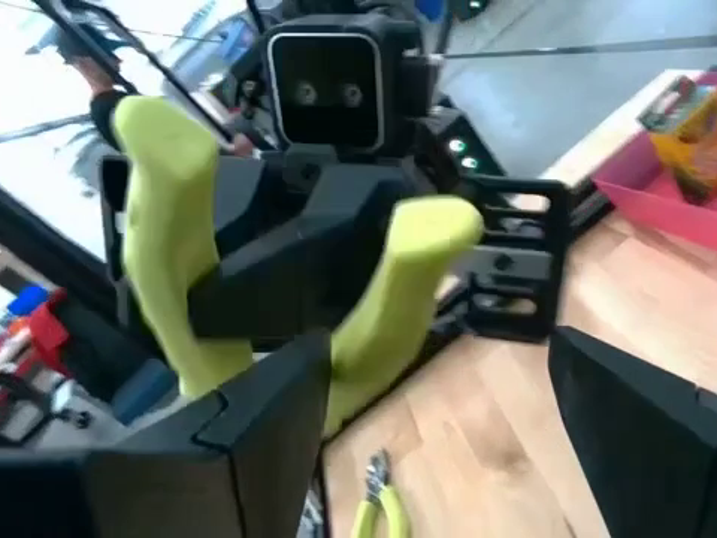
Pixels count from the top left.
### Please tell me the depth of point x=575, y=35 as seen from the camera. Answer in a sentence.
Its depth is about 3.313m.

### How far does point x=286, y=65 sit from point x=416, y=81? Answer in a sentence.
The distance is about 0.051m.

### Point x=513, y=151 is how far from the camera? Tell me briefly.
Maybe 2.738m.

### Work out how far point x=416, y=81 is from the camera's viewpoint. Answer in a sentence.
The depth is 0.190m.

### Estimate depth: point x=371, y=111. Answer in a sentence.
The depth is 0.189m.

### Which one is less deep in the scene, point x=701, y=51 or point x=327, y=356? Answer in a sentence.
It looks like point x=327, y=356 is nearer.

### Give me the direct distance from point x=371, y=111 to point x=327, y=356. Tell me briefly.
Around 0.117m.

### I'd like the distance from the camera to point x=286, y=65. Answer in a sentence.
The camera is 0.188m from point x=286, y=65.

